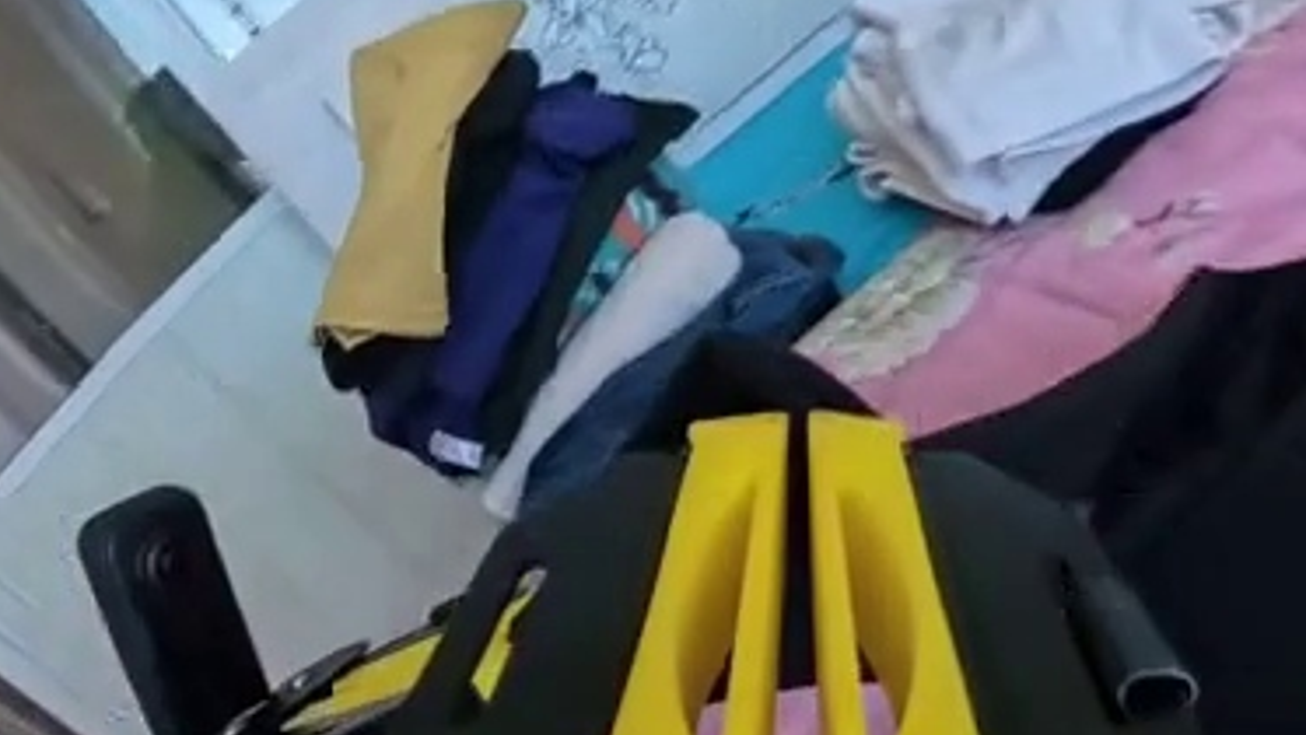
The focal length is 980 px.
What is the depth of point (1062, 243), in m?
0.795
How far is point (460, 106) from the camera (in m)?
0.833
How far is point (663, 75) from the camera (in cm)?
135.5
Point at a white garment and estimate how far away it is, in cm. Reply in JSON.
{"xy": [681, 264], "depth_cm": 91.9}
